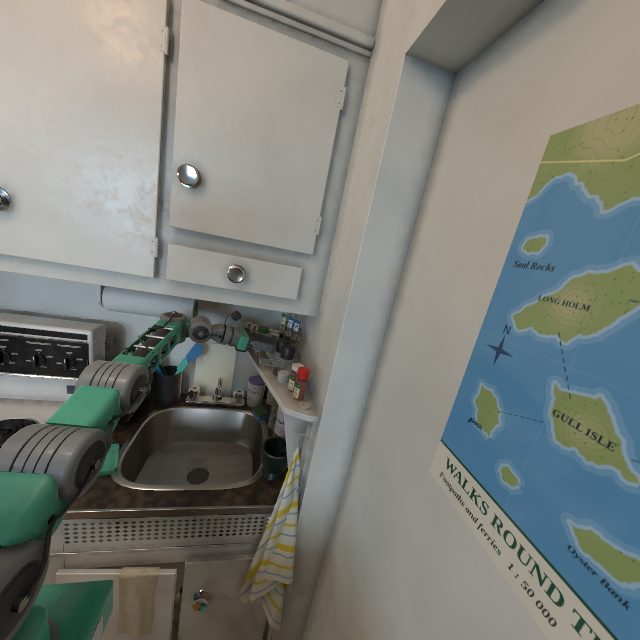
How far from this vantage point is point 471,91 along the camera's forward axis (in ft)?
1.687

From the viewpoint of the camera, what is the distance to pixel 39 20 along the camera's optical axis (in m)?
0.607

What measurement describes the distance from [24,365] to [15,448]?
2.682 feet

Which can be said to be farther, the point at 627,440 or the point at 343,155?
the point at 343,155

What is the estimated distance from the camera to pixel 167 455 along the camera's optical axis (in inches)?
43.70

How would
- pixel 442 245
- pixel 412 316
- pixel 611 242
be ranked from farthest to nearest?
pixel 412 316 → pixel 442 245 → pixel 611 242

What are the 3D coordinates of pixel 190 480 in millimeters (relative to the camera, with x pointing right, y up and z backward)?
(-484, -600, -1022)

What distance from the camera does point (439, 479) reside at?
45.6 cm

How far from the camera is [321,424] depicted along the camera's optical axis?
2.460 feet

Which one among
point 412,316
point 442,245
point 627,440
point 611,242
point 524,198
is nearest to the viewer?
point 627,440

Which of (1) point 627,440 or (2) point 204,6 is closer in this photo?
(1) point 627,440

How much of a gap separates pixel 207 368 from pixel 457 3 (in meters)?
1.301

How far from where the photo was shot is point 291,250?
850 millimetres

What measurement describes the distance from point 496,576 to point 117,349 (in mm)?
1363

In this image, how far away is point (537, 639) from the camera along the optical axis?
29.0cm

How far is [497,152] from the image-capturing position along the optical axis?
0.434m

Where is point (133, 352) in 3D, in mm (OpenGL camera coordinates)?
(-449, -78, -657)

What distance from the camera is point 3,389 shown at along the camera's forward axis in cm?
98.7

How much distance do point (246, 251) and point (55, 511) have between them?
0.680m

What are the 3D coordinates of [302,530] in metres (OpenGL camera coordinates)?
(-0.054, -0.653, -0.847)

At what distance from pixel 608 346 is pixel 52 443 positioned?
0.711 meters

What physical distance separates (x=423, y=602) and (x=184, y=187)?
1030 millimetres

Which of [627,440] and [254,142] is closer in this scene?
[627,440]
